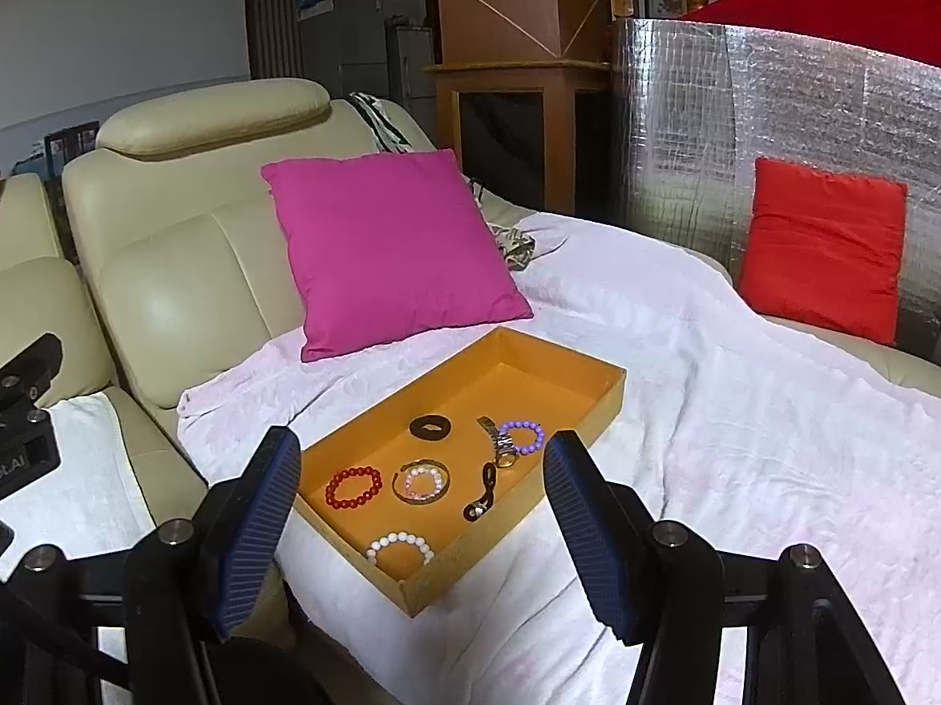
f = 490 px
The span of the magenta square cushion at pixel x=393, y=252 from edge to edge is 363 mm.
The distance between the lens and the magenta square cushion at pixel x=393, y=252 is 809 mm.
The real-world distance between the box at pixel x=510, y=376 and the magenta square cushion at pixel x=393, y=252 is approximately 284 mm.
